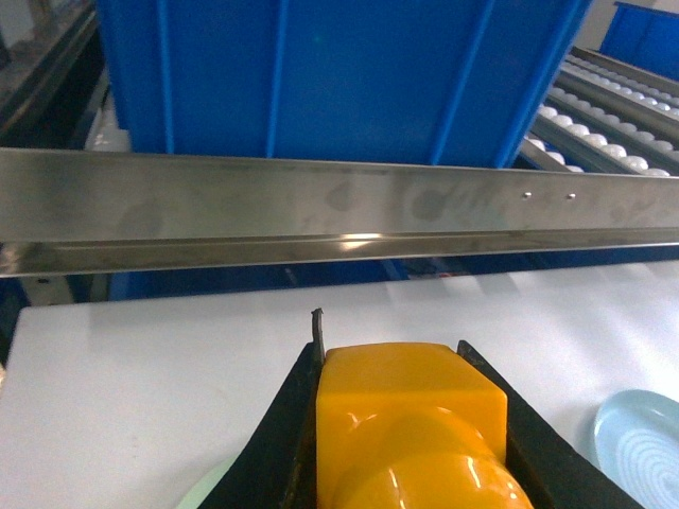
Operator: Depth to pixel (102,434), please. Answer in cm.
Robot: 32.1 cm
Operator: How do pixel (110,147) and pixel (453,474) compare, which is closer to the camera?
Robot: pixel (453,474)
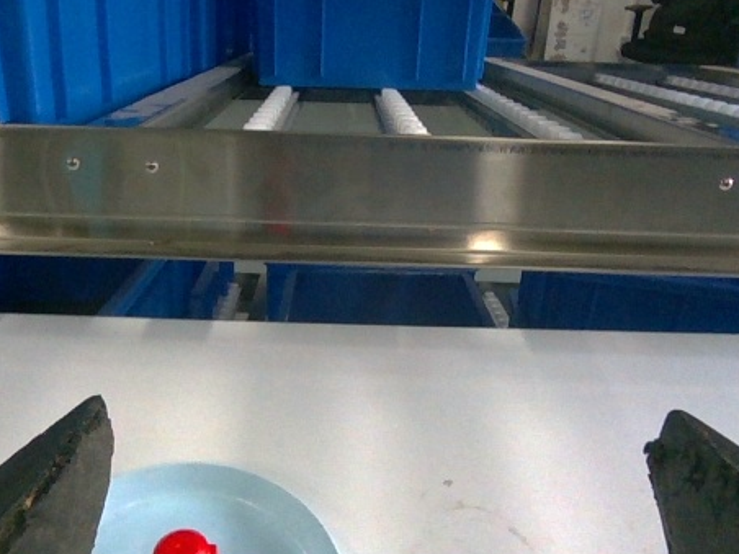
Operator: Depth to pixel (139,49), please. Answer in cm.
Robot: 65.3 cm
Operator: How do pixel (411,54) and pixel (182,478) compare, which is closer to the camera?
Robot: pixel (182,478)
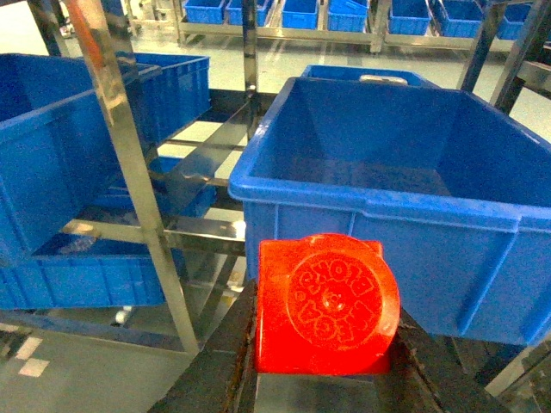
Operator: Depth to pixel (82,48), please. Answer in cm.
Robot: 36.3 cm
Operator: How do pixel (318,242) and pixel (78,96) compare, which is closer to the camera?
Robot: pixel (318,242)
